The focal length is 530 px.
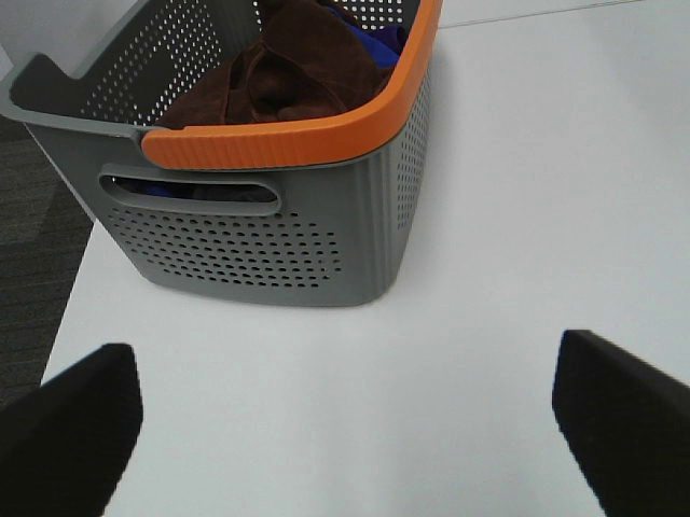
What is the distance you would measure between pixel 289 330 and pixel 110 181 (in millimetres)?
171

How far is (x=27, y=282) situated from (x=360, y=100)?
4.323 feet

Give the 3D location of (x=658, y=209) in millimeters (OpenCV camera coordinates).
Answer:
(267, -22, 455)

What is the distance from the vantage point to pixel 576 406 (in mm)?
112

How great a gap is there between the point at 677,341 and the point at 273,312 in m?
0.297

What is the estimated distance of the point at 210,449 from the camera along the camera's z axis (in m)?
0.365

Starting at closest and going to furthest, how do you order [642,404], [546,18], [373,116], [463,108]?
1. [642,404]
2. [373,116]
3. [463,108]
4. [546,18]

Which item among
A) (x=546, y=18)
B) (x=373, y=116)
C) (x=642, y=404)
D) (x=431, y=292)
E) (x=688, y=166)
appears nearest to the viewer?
(x=642, y=404)

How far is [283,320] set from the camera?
1.401 ft

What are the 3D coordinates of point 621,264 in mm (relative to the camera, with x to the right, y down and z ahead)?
(220, 23, 424)

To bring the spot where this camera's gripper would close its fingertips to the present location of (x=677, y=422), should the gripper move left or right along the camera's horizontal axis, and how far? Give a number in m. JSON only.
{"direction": "right", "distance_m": 0.051}

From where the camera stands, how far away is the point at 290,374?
395 millimetres

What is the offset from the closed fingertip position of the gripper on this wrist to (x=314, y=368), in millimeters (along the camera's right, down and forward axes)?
(-21, 68, 275)

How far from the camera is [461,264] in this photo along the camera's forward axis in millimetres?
442

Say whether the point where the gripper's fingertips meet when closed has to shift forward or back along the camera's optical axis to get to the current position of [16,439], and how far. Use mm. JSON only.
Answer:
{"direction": "back", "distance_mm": 42}

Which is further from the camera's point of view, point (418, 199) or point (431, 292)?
point (418, 199)

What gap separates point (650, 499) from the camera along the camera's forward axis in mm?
89

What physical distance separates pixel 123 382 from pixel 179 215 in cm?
25.4

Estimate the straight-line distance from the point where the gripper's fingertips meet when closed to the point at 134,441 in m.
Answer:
0.047

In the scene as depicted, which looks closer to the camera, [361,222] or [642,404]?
[642,404]

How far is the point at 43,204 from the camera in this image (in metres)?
1.643

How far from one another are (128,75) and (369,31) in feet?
0.882

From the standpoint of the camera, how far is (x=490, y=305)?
413mm

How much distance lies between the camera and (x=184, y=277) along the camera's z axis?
0.427 metres

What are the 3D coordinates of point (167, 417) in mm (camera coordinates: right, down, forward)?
(-126, 131, 385)

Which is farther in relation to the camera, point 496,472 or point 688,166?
point 688,166

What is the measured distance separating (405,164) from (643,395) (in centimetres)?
30.6
